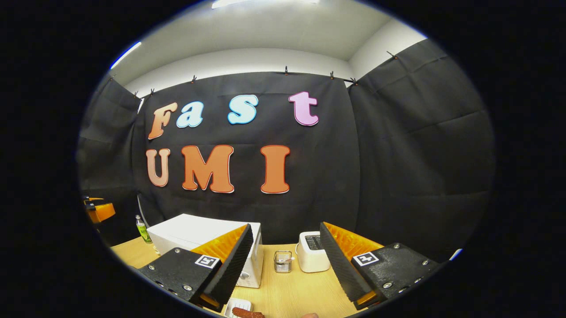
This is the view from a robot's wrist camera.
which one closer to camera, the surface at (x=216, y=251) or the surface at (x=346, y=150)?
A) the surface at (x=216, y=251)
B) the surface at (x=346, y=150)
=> A
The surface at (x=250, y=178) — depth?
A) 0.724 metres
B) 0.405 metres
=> A
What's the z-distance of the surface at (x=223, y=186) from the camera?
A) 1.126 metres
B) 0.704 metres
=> B
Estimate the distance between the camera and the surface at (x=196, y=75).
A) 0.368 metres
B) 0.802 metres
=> B
